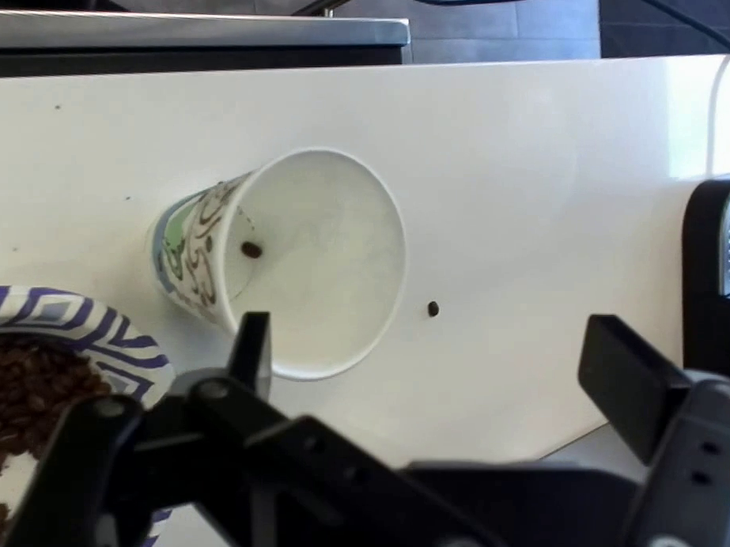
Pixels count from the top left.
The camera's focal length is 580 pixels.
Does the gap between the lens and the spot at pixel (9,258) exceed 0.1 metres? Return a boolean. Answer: True
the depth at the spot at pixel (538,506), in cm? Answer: 9.0 centimetres
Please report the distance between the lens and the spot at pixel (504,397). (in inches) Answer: 19.0 inches
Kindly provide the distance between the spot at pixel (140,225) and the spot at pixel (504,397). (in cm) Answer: 32.5 centimetres
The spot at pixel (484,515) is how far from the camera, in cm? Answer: 8.6 centimetres
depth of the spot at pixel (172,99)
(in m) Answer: 0.289 metres
